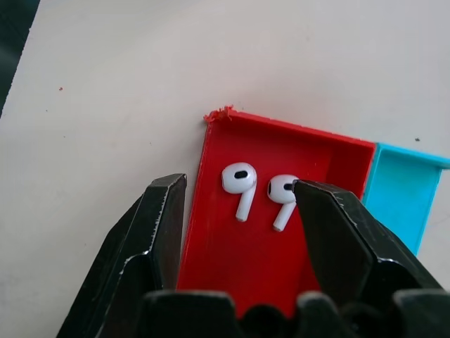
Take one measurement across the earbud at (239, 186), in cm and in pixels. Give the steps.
Real size ~ 2.9 cm
Edges: (239, 163), (239, 220)
Apparent size = 220 - 163 = 57 px
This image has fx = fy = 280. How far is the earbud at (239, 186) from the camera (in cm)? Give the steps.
Distance = focal length * real size / apparent size = 280 * 2.9 / 57 = 14.2 cm
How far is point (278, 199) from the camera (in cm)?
14.0
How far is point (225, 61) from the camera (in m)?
0.138
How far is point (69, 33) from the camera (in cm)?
12.7
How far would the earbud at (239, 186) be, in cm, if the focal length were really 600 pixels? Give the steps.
Distance = focal length * real size / apparent size = 600 * 2.9 / 57 = 30.5 cm
